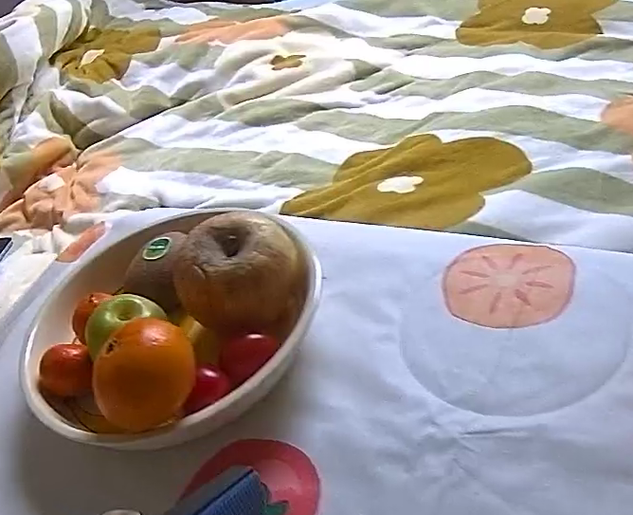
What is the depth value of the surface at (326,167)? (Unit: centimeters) around 96.5 cm
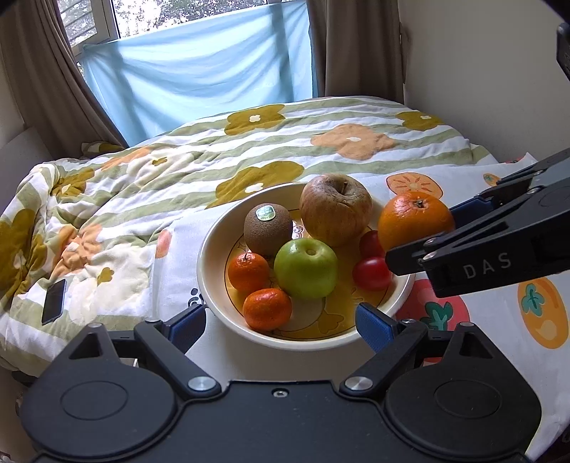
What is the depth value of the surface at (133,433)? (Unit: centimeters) around 3.9 cm
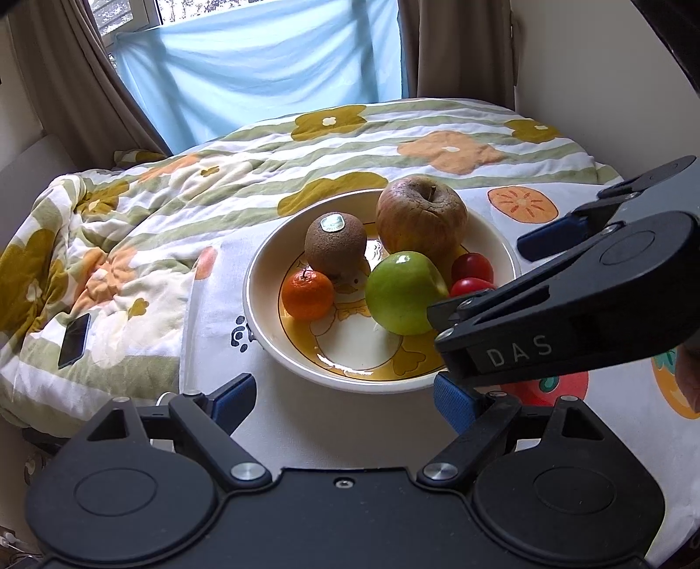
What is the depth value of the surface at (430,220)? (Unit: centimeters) around 21.3 cm
